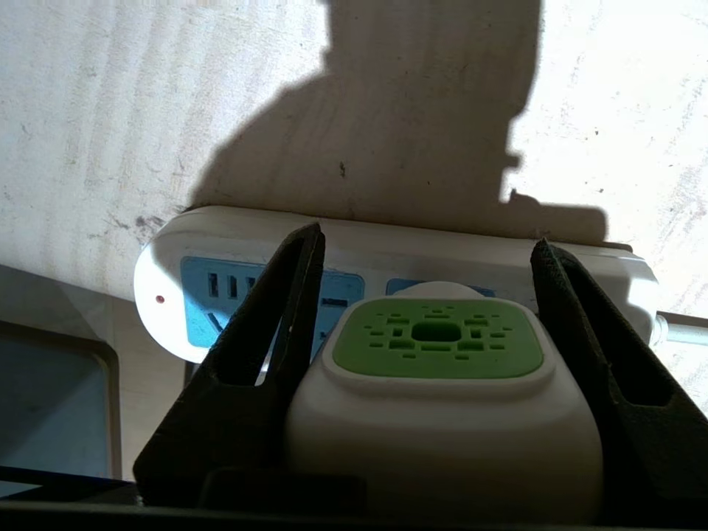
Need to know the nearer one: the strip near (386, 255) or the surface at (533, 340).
the surface at (533, 340)
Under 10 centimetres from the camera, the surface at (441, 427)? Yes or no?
yes
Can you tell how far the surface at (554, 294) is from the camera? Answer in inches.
4.2 inches
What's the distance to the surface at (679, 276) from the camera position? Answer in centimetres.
18.2 centimetres
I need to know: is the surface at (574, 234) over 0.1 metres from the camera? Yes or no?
yes
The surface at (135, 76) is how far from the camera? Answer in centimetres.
18.5 centimetres
